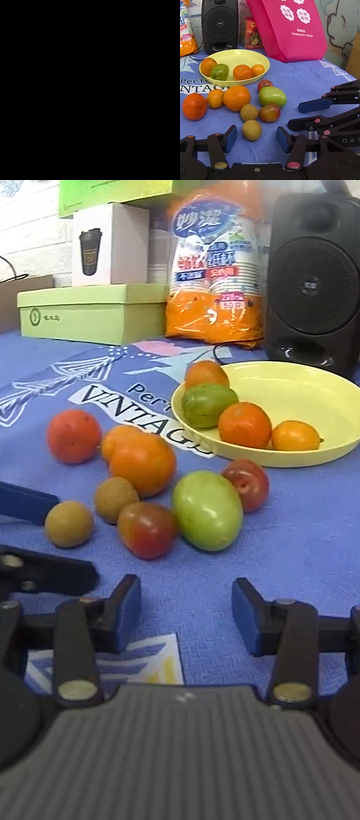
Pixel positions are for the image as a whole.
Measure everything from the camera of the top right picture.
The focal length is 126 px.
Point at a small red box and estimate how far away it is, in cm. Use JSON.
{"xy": [252, 35], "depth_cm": 42.3}
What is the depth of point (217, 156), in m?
0.068
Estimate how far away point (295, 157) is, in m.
0.068
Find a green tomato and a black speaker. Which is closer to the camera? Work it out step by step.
Green tomato: pixel (272, 96), depth ≈ 19.6 cm
Black speaker: pixel (219, 21), depth ≈ 34.2 cm
Comparison: 19.6 < 34.2
Closer: green tomato
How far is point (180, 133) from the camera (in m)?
0.150
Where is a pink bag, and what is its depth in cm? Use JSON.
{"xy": [287, 21], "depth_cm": 36.8}
